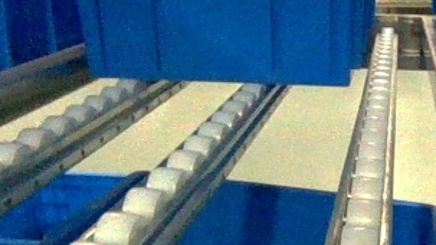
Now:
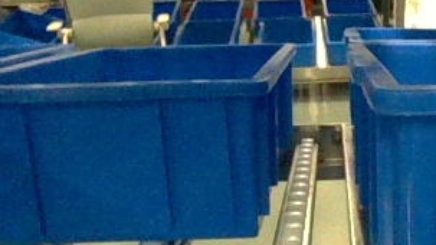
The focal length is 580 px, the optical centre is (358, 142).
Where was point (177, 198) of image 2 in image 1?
[279, 44]
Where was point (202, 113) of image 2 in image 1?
out of view
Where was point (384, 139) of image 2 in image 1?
out of view
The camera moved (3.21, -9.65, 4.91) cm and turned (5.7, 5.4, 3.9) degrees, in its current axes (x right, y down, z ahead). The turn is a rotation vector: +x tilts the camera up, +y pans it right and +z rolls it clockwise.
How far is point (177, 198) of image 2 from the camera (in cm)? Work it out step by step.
Match in image 1: (279, 44)
Lens distortion: small
Corrected for the turn = (279, 44) rotated by (-5.7, -5.4, -3.9) degrees = (219, 109)
Shift in y = 109 - 198 = -89 px
Pixels from centre = 109 - 142 = -33 px
Depth = (focal length * move down - pixels from centre * move ahead) / shift = (580 * (-9.65) - (-33) * 4.91) / (-89) = (-5597 - (-162.03)) / (-89) = -5434.97 / (-89) = 61.1 cm
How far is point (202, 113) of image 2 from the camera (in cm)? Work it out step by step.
Match in image 1: out of view, so can't triangulate
Depth ≈ 57.6 cm
